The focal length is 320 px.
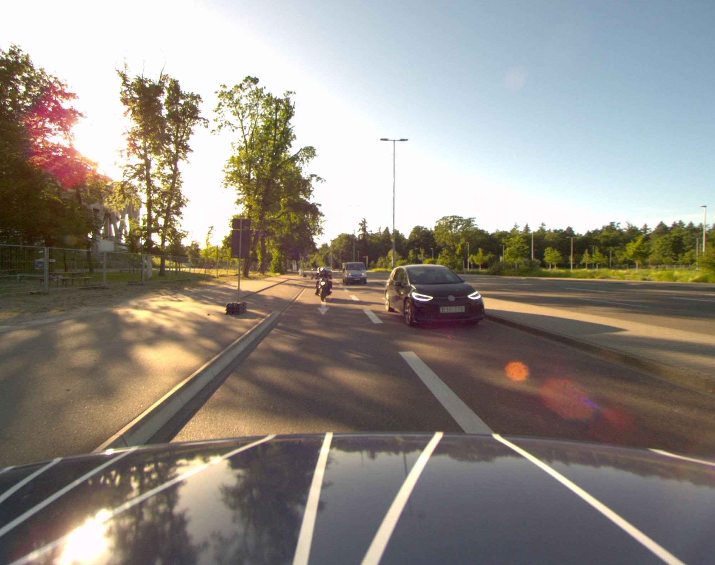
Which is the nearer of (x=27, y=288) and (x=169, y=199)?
(x=27, y=288)

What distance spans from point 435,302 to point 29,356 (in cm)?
803

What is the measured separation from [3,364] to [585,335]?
1040 cm

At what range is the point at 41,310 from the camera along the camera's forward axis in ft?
31.0

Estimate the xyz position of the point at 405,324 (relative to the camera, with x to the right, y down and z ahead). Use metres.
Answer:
(1.22, 1.07, 8.66)

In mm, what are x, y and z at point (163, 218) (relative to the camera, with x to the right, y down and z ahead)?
(-19295, -6358, 30351)

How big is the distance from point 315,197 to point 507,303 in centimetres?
3741

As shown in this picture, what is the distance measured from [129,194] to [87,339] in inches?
1008

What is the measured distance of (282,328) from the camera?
9.19 m

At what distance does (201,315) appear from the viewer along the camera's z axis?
988cm

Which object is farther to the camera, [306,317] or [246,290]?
[246,290]

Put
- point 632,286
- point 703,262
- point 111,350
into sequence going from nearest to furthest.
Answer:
point 111,350, point 632,286, point 703,262

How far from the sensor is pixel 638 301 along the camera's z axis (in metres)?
14.1

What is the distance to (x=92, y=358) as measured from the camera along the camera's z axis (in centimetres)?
515

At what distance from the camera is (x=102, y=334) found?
6.91 metres

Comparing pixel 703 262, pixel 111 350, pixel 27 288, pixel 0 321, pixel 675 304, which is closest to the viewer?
pixel 111 350

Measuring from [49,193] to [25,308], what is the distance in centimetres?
2005

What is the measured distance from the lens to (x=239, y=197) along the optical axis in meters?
37.1

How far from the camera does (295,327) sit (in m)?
9.17

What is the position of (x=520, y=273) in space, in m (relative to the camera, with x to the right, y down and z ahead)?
(20.24, -1.16, 42.79)

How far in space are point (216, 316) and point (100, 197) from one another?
24154 millimetres

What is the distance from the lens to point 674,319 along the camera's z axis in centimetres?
988

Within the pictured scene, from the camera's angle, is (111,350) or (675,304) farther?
(675,304)
